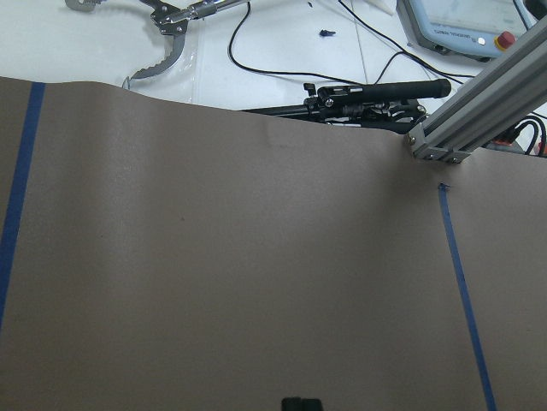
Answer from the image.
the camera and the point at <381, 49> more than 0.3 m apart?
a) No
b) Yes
b
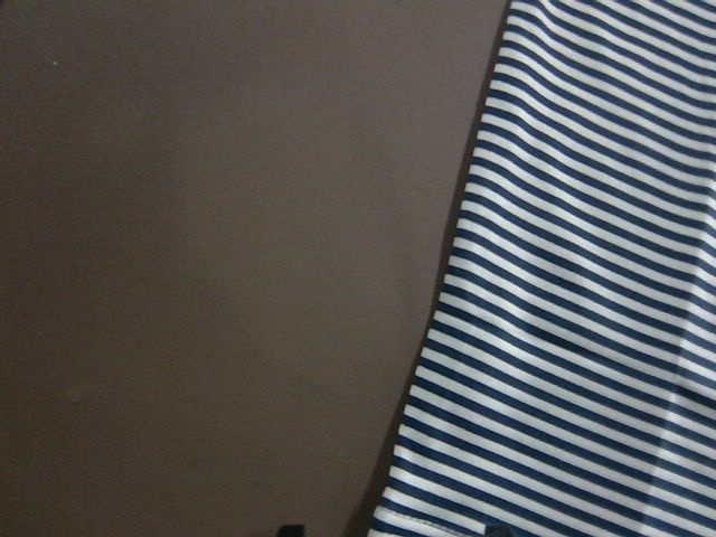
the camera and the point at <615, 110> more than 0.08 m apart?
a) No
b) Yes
b
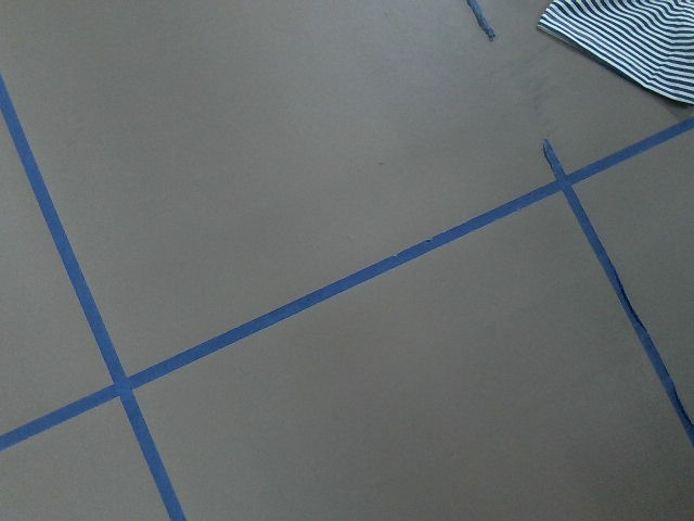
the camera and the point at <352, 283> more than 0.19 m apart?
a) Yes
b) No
a
